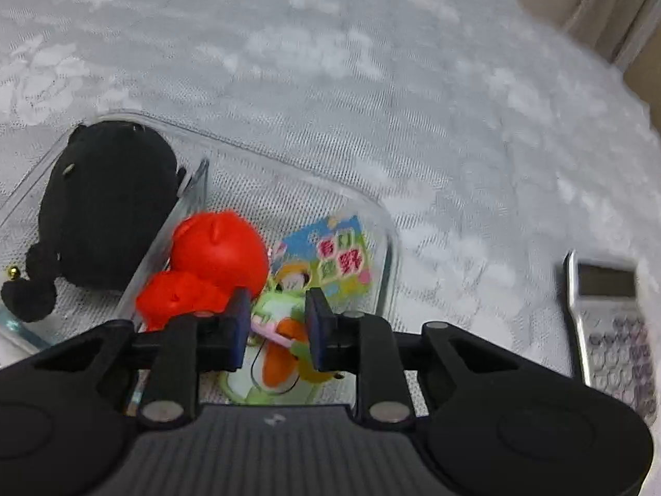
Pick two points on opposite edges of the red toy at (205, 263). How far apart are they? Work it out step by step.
True size ~ 5.3 cm
Opposite edges: (150, 279), (265, 247)
Size in the image = sqrt((265 - 150)**2 + (279 - 247)**2) = 119 px
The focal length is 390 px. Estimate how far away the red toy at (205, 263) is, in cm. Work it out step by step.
Depth = focal length * true size / size in the image = 390 * 5.3 / 119 = 17.4 cm
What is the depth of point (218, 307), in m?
0.151
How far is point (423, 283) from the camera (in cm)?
23.8
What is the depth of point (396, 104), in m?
0.358
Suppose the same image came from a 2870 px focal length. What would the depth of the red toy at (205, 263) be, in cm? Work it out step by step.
Depth = focal length * true size / size in the image = 2870 * 5.3 / 119 = 127.8 cm
